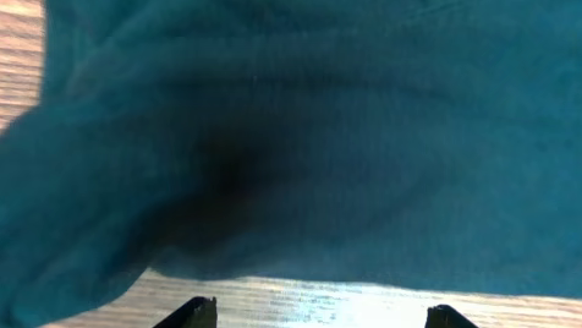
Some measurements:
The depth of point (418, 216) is 14 cm.
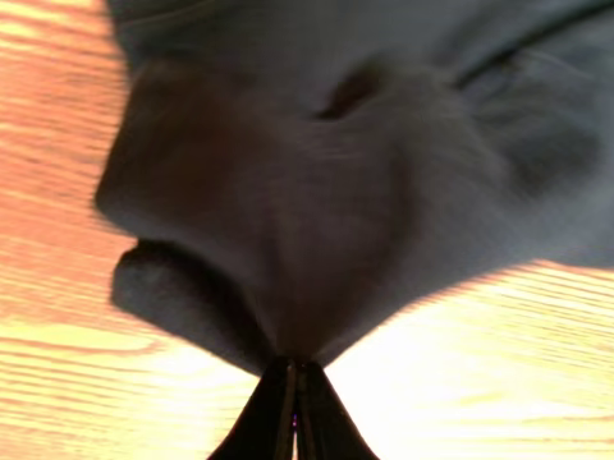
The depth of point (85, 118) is 16 cm.
